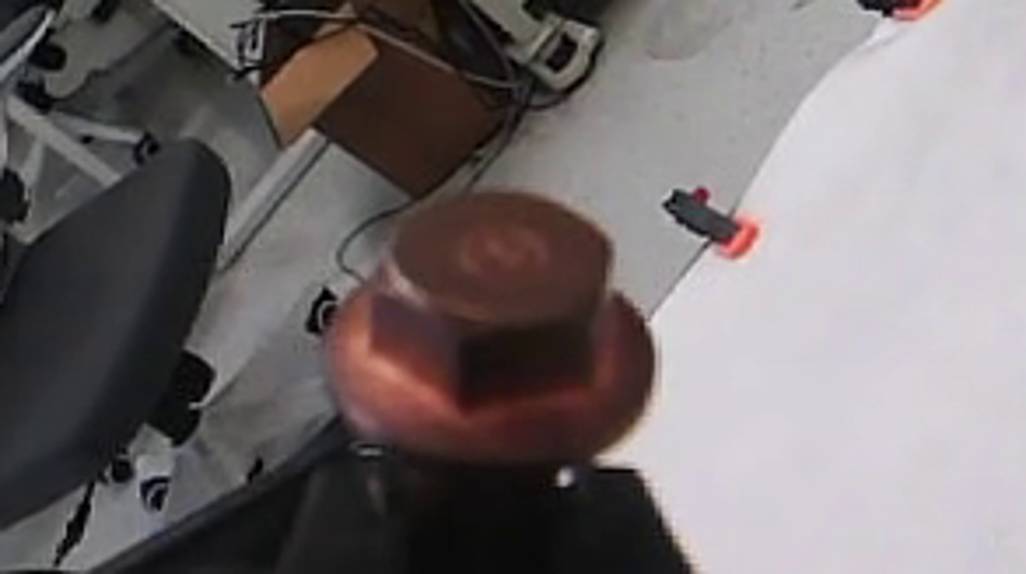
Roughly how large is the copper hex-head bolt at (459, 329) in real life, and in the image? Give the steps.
True size ≈ 1.8 cm
Endpoints: (334, 329), (646, 329)
Apparent size = 646 - 334 = 312 px
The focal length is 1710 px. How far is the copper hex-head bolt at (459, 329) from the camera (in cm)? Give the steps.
Distance = focal length × true size / apparent size = 1710 × 1.8 / 312 = 9.9 cm
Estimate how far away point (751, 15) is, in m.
2.44
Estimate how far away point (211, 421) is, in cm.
267.6
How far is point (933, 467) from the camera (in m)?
0.58
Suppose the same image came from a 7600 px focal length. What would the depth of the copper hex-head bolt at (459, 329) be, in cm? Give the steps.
Distance = focal length × true size / apparent size = 7600 × 1.8 / 312 = 43.8 cm
